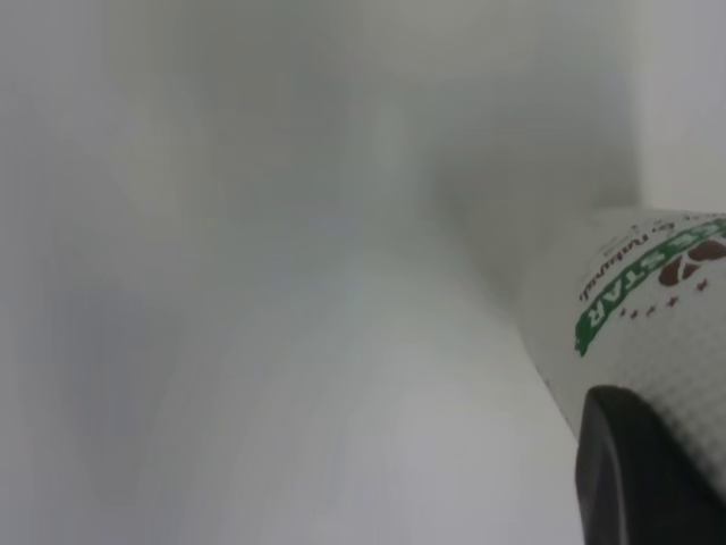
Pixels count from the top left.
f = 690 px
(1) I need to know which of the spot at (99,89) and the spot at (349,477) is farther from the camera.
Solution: The spot at (349,477)
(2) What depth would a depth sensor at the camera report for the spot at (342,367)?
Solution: 22.4cm
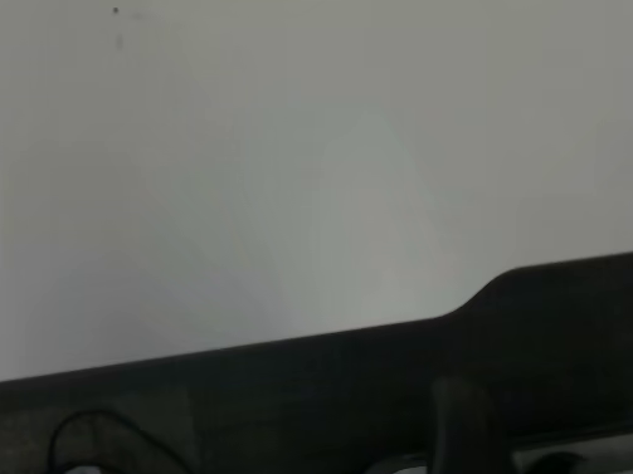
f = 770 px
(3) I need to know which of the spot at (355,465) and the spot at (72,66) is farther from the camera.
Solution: The spot at (355,465)
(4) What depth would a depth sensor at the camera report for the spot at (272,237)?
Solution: 50.9cm
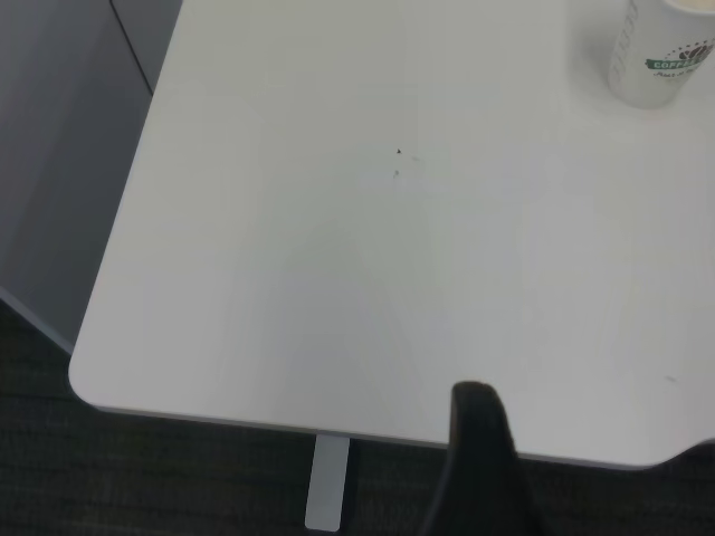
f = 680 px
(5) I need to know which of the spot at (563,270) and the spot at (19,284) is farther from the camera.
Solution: The spot at (19,284)
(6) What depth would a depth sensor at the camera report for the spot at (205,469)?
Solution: 132.6cm
